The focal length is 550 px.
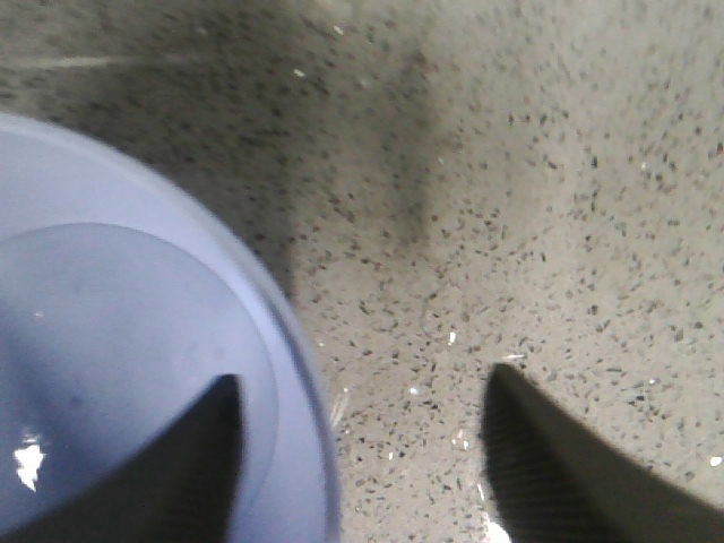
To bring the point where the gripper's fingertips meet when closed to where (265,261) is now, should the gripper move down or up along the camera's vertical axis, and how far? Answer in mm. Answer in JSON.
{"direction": "up", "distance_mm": 31}

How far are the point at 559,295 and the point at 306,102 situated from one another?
0.325 feet

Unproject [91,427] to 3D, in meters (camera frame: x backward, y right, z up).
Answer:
(-0.170, -0.084, -0.051)

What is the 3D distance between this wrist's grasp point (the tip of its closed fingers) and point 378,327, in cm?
5.8

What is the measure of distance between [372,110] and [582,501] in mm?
130

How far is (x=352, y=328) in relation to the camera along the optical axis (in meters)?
0.174

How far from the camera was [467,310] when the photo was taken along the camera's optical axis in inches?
6.86

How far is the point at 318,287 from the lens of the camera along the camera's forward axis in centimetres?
17.3

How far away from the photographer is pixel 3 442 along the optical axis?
16.6 centimetres

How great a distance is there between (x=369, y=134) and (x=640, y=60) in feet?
0.283

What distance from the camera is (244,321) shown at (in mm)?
163

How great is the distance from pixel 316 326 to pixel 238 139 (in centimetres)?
6.2

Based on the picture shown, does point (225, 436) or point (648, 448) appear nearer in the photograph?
point (225, 436)

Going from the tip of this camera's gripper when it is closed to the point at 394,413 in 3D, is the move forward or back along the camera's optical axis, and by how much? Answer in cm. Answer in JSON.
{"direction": "forward", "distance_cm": 5.8}

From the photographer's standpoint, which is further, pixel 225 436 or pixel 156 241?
pixel 156 241

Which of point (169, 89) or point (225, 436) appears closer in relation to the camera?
point (225, 436)

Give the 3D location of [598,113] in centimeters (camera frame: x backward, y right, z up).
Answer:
(-17.2, 7.2, 4.5)

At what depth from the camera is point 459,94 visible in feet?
0.562

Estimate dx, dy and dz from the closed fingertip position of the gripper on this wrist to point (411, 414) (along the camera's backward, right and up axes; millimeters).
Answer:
(-58, 14, -17)

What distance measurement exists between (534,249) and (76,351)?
0.142m

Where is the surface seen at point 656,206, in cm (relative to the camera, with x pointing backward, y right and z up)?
(-17.3, 9.0, 1.7)

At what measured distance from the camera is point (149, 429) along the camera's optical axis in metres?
0.169

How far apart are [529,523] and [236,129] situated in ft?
0.440

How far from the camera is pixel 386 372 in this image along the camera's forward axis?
175 millimetres

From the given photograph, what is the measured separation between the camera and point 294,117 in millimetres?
170
